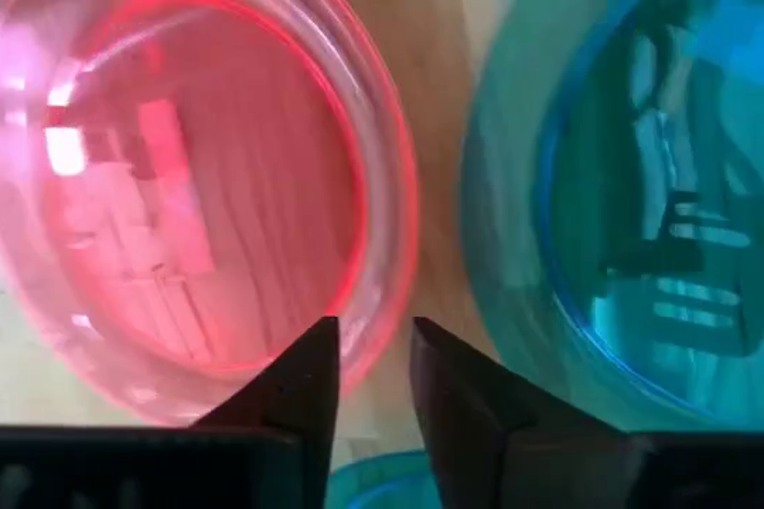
Input: Please say distance from gripper finger tip until the teal plate @ 648,212. Give it in cm.
Output: 6.9
Input: If I'm looking through this camera, how far away is the pink plate @ 188,212? Give it in cm.
Output: 15.1
Input: How much should the hand move up or down, in its own frame, to line up with the pink plate @ 188,212? Give it in cm. Positive means down.
Output: -1.8
